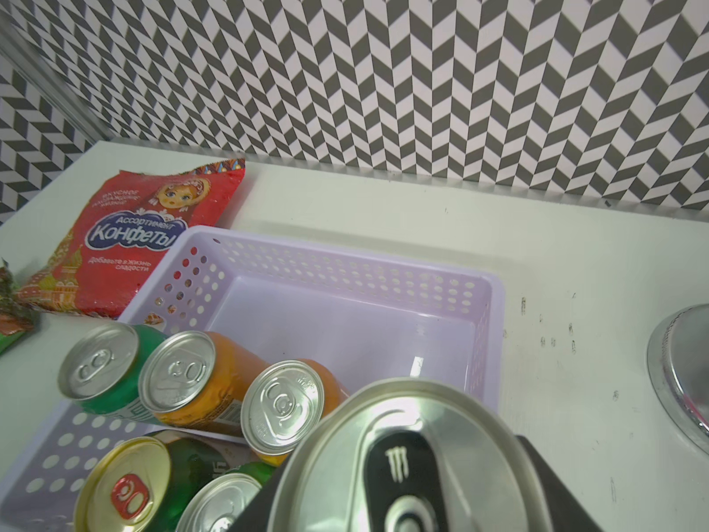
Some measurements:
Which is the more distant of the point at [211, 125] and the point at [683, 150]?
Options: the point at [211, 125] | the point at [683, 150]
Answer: the point at [211, 125]
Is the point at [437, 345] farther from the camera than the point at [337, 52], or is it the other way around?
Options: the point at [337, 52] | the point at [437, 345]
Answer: the point at [337, 52]
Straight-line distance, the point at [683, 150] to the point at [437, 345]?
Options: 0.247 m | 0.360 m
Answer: 0.360 m
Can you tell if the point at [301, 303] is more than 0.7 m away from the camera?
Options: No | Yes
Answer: No
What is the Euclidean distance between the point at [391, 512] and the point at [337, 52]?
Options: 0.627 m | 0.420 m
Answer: 0.420 m
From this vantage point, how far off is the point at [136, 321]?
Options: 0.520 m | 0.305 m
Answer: 0.305 m
